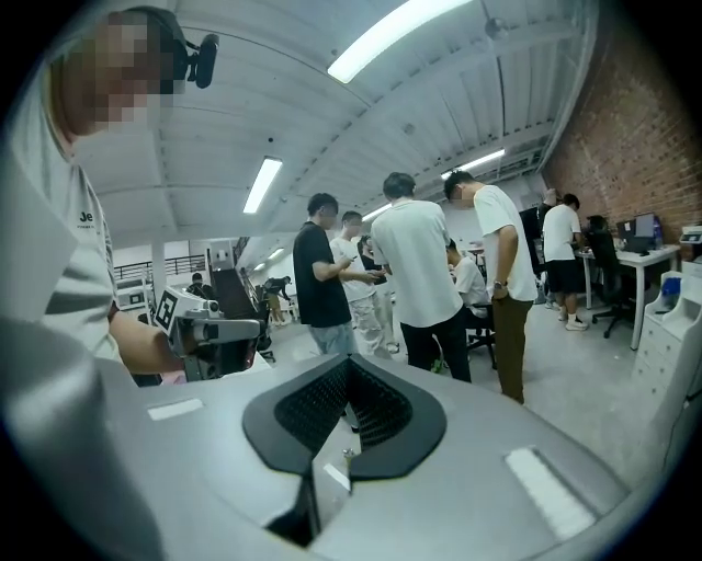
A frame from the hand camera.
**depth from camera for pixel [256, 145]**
Approximately 1.50 m.

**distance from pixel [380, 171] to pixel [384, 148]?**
Approximately 0.60 m.

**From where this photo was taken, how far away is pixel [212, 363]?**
Approximately 0.19 m.

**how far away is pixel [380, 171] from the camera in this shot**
Approximately 2.69 m.

